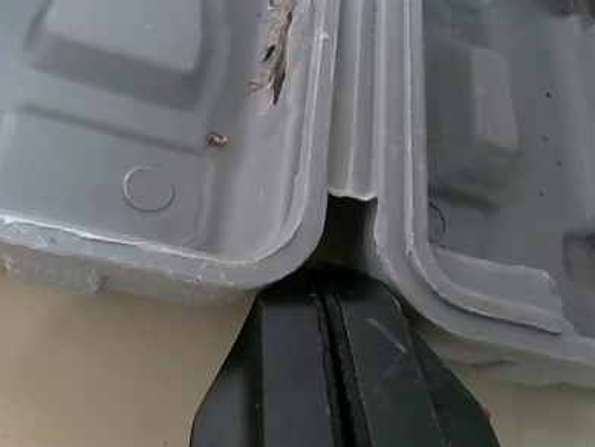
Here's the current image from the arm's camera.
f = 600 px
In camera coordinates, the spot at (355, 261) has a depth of 8.9 centimetres.
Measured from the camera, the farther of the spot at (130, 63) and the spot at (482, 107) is the spot at (482, 107).
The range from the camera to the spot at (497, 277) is 9.0 centimetres.
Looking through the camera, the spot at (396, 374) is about 6.6 centimetres away.
